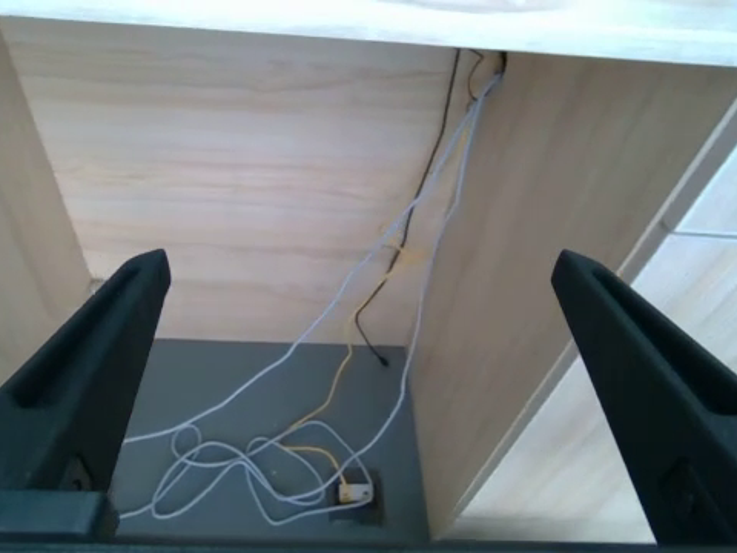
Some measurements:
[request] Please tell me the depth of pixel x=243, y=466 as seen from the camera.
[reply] Its depth is about 108.8 centimetres.
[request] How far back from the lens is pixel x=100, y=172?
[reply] It's roughly 94.1 centimetres from the lens.
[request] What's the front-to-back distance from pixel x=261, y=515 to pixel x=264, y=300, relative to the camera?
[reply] Around 17.3 centimetres, I think.
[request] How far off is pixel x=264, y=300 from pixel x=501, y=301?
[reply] It comes to 62.1 centimetres.
